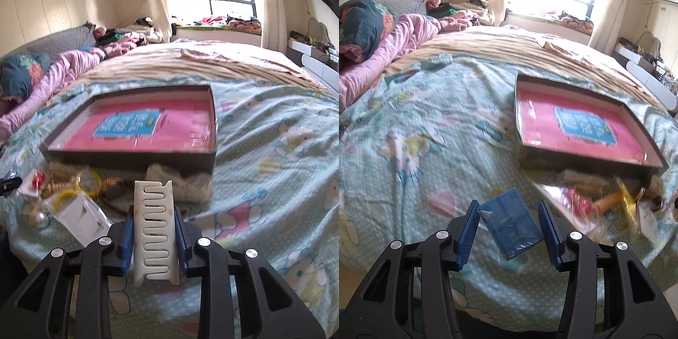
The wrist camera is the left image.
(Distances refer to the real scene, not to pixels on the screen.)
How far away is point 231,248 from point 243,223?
0.120 feet

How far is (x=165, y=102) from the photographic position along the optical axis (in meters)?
0.335

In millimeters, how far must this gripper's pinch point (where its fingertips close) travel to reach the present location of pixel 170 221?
31

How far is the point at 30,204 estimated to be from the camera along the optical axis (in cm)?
16.0

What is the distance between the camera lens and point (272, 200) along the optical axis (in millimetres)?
152

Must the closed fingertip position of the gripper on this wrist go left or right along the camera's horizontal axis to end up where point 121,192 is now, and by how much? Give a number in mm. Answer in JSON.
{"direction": "left", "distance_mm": 45}

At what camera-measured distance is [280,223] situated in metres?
0.123

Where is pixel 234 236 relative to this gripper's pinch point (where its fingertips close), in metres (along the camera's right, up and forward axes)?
(0.072, -0.022, 0.000)

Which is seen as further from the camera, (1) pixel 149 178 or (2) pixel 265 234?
(1) pixel 149 178

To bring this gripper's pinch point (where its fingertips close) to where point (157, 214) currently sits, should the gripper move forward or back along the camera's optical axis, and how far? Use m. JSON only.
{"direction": "back", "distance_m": 0.025}

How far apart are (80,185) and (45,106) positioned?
2.471ft

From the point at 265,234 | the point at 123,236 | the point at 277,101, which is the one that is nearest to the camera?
the point at 123,236

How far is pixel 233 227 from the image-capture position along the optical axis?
0.144m

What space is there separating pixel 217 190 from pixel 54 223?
210 millimetres

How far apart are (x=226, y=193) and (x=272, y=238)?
74 millimetres

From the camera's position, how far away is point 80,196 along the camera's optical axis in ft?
0.512

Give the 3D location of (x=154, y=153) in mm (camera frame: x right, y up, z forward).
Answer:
(-16, 18, 172)

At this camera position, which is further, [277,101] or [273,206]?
[277,101]

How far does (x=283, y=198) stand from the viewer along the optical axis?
15.2cm

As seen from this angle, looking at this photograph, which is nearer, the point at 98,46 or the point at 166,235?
the point at 166,235

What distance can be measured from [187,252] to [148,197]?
5.0 cm

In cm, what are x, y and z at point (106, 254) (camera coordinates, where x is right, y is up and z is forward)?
(-3.0, -4.2, 6.6)

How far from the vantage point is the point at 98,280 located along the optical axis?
0.149 feet

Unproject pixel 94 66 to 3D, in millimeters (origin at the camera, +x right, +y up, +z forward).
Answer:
(-583, 847, 992)

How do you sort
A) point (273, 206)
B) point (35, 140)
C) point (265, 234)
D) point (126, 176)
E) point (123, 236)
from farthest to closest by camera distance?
point (35, 140), point (126, 176), point (273, 206), point (265, 234), point (123, 236)

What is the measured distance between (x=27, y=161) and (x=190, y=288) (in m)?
0.409

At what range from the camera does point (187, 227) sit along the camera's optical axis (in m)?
0.094
